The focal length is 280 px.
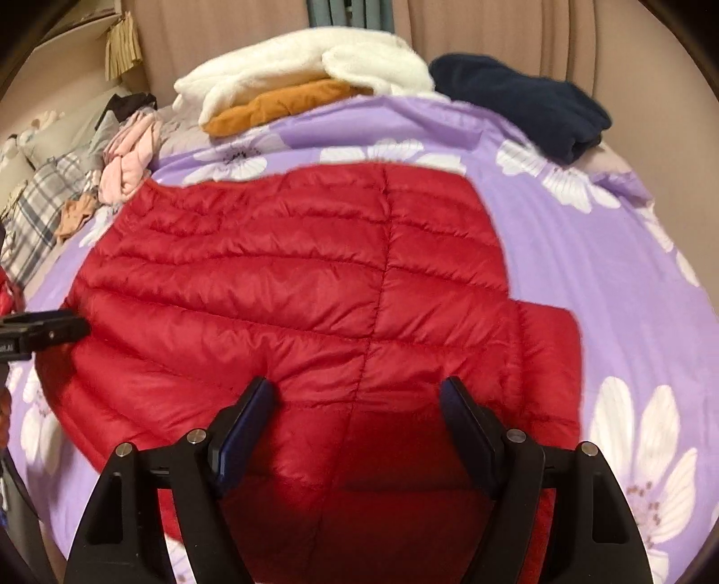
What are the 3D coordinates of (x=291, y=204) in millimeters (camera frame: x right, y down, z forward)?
(-40, -61, 152)

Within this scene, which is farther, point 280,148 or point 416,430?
point 280,148

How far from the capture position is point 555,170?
29.4cm

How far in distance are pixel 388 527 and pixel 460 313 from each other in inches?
3.65

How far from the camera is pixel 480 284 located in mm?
129

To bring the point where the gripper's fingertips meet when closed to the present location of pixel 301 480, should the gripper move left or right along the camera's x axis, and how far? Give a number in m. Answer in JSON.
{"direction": "left", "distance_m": 0.022}

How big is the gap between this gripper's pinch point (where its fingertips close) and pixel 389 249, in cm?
6.6

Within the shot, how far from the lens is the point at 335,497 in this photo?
3.23 inches

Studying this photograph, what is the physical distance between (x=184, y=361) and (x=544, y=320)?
179 mm

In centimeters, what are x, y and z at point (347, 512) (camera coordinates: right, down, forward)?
(-0.4, 7.2, 7.7)

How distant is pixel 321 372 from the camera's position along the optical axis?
106 mm

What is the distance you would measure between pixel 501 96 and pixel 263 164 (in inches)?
16.17

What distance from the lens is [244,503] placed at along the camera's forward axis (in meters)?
0.078

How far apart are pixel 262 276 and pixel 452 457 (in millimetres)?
113

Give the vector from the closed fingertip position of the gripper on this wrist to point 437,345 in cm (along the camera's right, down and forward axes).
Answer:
(3.2, -2.1, -1.8)

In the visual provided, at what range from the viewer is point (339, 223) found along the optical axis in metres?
0.140

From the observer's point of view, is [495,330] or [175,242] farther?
[175,242]

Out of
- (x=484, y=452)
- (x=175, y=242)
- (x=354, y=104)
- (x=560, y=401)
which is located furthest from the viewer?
(x=354, y=104)

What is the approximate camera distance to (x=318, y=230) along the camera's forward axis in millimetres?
137

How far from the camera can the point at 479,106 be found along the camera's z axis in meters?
0.330

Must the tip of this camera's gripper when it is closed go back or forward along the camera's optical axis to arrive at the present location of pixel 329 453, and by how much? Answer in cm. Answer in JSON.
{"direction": "back", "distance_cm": 3.9}

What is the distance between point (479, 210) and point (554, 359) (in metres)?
0.111

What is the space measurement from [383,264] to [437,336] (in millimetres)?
41

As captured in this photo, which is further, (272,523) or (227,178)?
(227,178)

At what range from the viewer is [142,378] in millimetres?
102

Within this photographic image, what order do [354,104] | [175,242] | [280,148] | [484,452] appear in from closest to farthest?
[484,452]
[175,242]
[354,104]
[280,148]

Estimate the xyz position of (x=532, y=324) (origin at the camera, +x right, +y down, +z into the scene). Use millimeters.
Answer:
(87, 8, 119)
